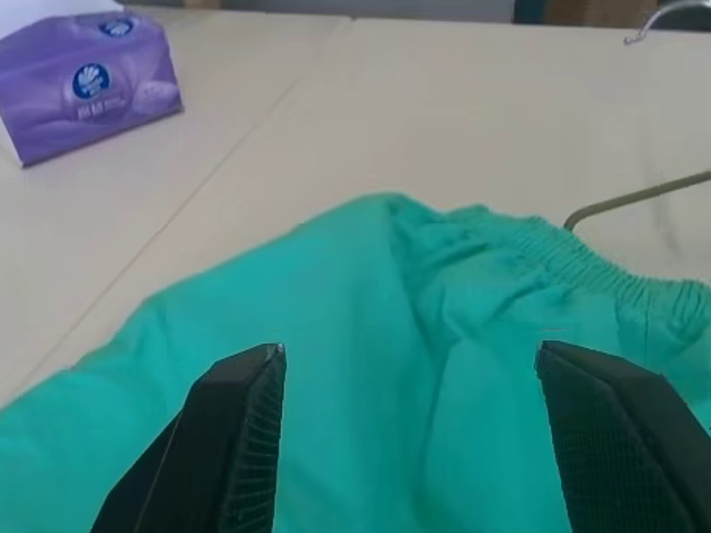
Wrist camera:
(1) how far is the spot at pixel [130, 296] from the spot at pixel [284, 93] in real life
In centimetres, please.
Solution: about 24.5 cm
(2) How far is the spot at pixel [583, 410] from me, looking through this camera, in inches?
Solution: about 3.2 in
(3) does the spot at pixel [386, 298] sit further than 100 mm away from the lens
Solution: yes
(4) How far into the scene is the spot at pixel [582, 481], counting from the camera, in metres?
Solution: about 0.083 m
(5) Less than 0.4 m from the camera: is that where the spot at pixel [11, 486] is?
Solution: yes
